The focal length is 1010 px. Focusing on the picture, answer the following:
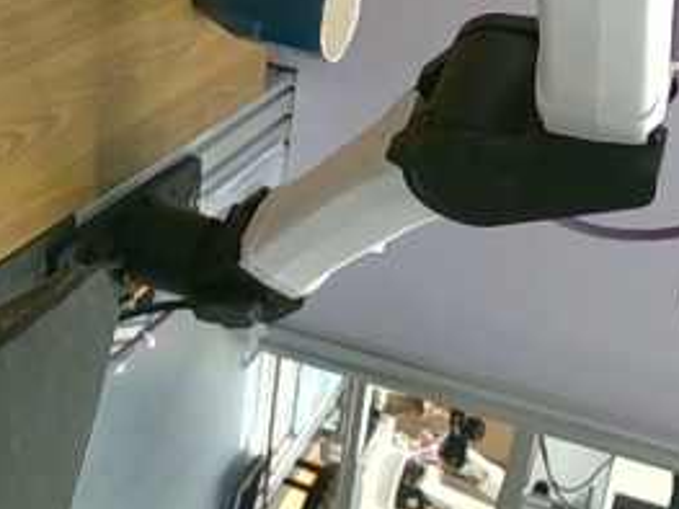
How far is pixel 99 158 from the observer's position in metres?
0.707

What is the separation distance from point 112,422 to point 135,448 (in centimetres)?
6.1

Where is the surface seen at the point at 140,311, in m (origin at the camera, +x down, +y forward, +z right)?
(0.042, 0.809, -0.154)

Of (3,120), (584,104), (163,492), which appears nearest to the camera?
(584,104)

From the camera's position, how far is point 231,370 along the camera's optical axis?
106.4 cm

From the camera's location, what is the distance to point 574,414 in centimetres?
104.6

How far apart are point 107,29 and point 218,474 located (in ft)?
1.933

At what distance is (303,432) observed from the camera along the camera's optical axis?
1.421 meters

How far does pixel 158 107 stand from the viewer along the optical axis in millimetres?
768

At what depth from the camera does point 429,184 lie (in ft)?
1.699

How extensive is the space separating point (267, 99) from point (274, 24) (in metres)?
0.217

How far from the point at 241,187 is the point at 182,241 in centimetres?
22.9

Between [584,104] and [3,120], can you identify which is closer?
[584,104]

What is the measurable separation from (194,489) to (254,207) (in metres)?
0.445

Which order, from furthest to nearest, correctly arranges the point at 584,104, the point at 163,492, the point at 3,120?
the point at 163,492
the point at 3,120
the point at 584,104

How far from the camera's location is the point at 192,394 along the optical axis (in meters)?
0.978

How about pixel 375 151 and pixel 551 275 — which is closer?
pixel 375 151

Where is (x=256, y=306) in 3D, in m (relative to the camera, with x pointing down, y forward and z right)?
(0.034, 0.712, -0.056)

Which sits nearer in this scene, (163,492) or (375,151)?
(375,151)

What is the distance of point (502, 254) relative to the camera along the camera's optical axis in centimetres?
101.2

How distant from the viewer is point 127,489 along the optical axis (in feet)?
2.952

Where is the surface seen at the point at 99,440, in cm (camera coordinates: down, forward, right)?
(14.2, 81.7, -18.5)

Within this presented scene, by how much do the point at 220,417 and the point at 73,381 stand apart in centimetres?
95.7
